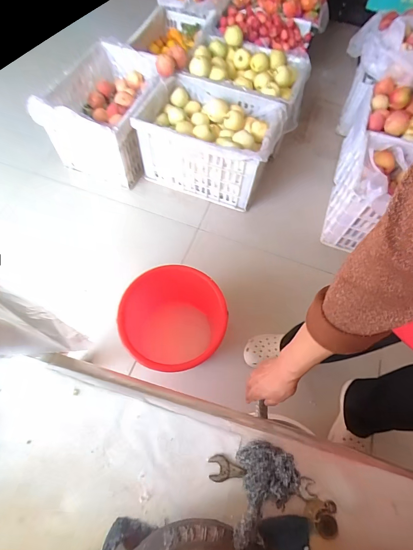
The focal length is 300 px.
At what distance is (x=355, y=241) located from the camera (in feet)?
3.857

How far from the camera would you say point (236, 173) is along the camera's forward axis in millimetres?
1117

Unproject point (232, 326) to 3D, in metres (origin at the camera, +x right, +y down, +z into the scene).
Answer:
(0.120, 0.235, 1.376)

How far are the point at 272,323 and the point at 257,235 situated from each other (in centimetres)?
40.6

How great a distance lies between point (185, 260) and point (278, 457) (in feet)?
3.084

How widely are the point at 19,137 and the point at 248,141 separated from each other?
0.891 metres

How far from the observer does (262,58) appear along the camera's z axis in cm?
124.7

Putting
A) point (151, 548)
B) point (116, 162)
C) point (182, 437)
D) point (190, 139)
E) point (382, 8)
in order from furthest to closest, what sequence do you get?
point (382, 8)
point (116, 162)
point (190, 139)
point (182, 437)
point (151, 548)

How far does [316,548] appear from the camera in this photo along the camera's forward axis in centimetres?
42.0

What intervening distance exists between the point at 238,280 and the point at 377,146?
728mm

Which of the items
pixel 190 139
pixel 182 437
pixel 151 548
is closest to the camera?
pixel 151 548

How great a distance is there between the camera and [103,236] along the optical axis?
1343 mm

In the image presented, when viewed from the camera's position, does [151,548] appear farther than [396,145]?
No

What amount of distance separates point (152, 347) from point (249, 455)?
0.650 m

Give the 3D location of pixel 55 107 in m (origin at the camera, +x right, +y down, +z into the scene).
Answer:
(-0.526, -0.583, 1.043)

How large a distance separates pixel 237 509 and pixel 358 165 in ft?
3.692

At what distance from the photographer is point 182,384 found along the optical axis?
3.549 ft

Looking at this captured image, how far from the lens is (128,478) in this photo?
0.448 meters

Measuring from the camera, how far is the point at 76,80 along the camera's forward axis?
1201mm

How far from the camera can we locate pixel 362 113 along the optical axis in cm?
135.0

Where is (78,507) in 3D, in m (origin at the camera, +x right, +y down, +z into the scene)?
(-0.186, 0.337, 0.434)

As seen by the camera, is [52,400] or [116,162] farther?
[116,162]

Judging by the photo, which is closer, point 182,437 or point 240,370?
point 182,437
